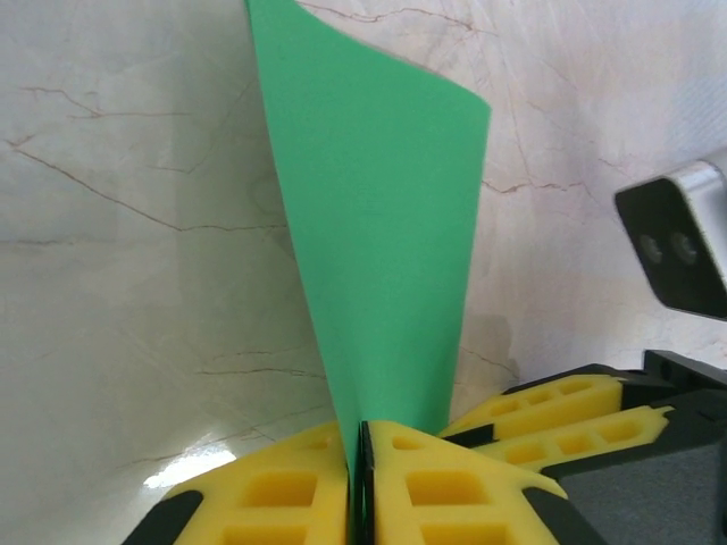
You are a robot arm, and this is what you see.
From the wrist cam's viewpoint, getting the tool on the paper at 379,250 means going up.
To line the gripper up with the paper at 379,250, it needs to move 0.005 meters to the right.
